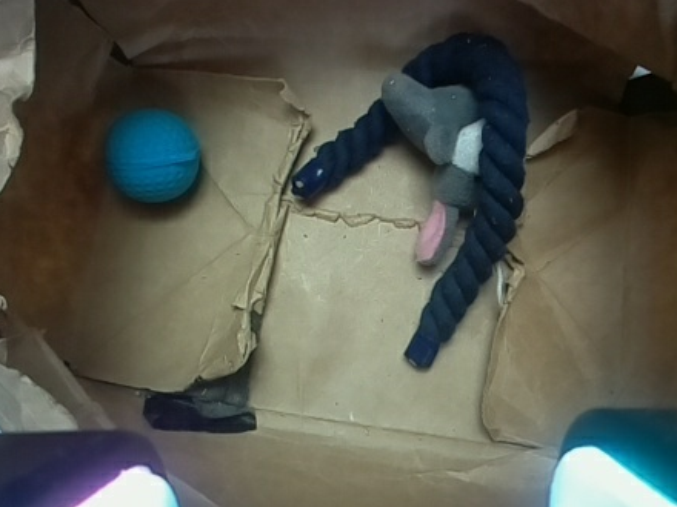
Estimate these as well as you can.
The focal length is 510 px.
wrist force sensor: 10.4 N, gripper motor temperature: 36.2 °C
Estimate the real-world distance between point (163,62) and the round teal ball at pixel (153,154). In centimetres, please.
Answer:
6.2 centimeters
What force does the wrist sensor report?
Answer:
10.4 N
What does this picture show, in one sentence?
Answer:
Two gripper tips reach over a creased brown paper or cardboard surface holding a blue ball, a dark blue twisted rope and a small grey soft item with a pink patch.
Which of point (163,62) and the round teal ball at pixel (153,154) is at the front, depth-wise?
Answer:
the round teal ball at pixel (153,154)
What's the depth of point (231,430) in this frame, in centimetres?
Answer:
21.7 centimeters
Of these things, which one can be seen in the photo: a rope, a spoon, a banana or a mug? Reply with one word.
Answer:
Rope
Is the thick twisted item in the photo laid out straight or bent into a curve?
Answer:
It is bent into a curve.
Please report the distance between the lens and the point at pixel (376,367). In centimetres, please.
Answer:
22.3 centimeters
